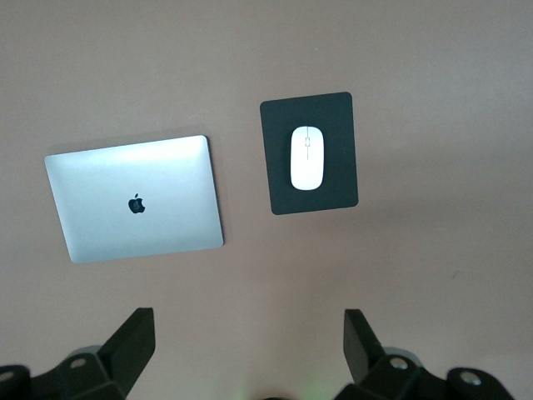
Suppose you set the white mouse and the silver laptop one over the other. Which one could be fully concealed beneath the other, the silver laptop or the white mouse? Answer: the white mouse
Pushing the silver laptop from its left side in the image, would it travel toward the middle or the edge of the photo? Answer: the middle
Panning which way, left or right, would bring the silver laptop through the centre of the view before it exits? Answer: left
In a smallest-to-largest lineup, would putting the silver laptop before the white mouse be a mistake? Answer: yes
